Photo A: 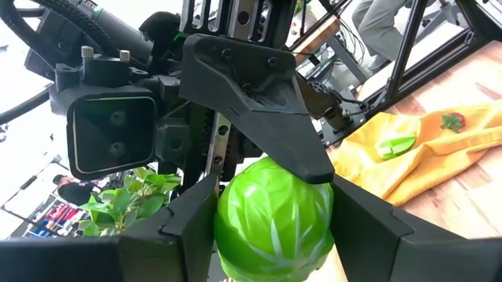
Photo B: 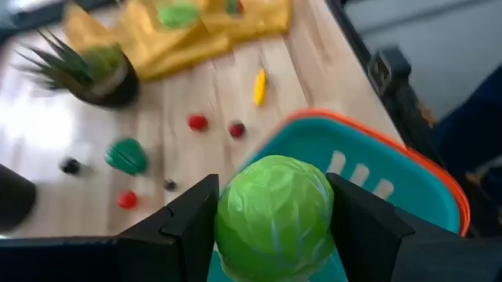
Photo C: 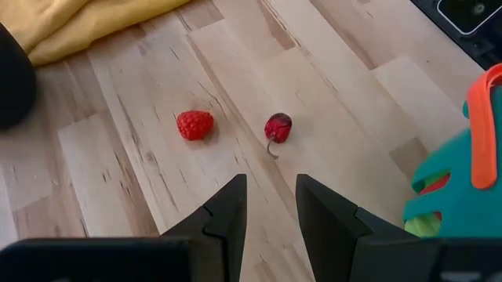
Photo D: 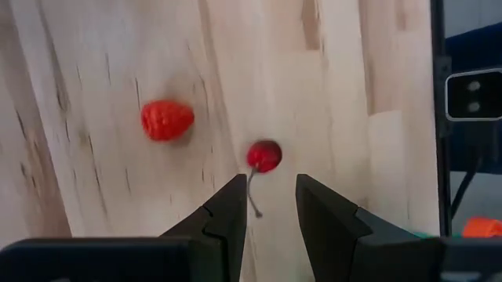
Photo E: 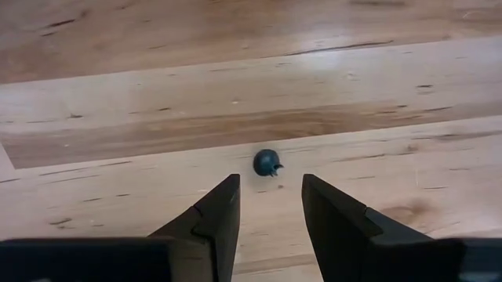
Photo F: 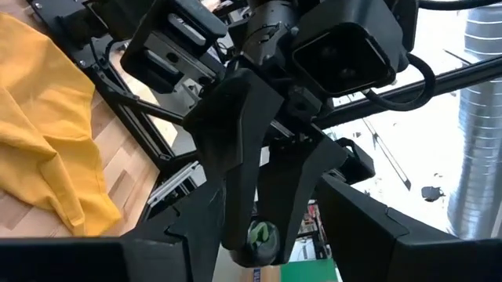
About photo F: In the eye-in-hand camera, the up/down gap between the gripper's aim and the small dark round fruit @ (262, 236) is 0.030 m down.
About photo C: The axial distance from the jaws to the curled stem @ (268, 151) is 0.091 m.
